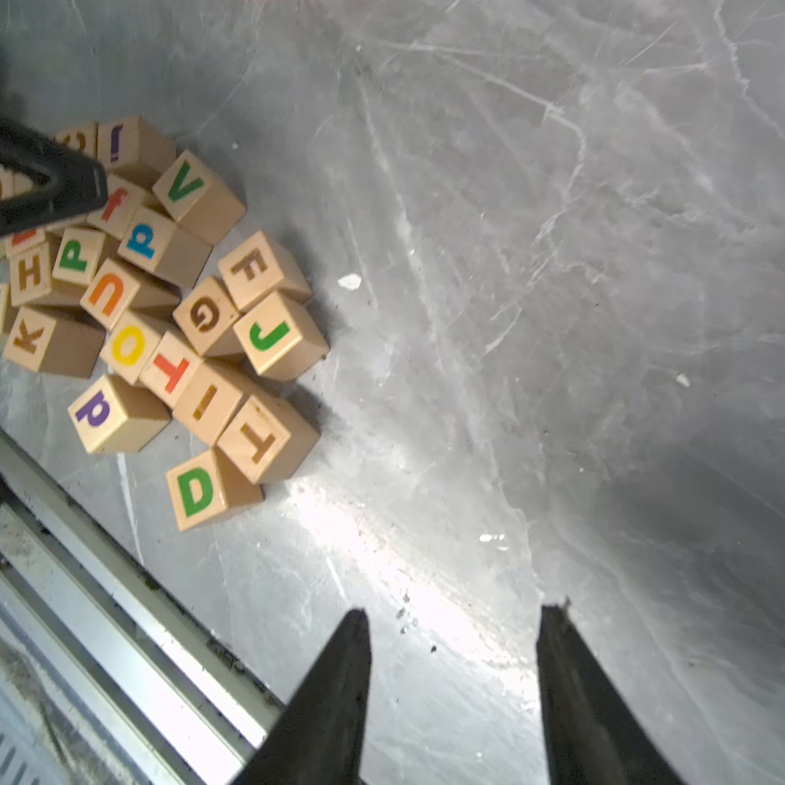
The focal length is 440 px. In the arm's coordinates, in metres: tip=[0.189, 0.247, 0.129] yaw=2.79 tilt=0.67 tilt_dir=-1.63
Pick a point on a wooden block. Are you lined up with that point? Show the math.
Wooden block: pixel (117, 413)
Where the gripper would land, going straight down: (499, 542)
Error right in the picture ≈ -0.197 m
Error up in the picture ≈ 0.057 m
Picture right, in the arm's axes = (cos(yaw), sin(yaw)) = (cos(2.79), sin(2.79)) = (-0.939, 0.344)
Picture up, in the arm's axes = (-sin(yaw), cos(yaw)) = (-0.344, -0.939)
Move = error right × picture right + error up × picture up = -0.197 × (-0.939, 0.344) + 0.057 × (-0.344, -0.939) = (0.165, -0.121) m
Goal = tip + move = (0.189, 0.247) + (0.165, -0.121) = (0.354, 0.126) m
Distance to move = √(0.165² + (-0.121)²) = 0.205 m
Lined up (within 0.02 m)? 0.205 ≥ 0.02, so no
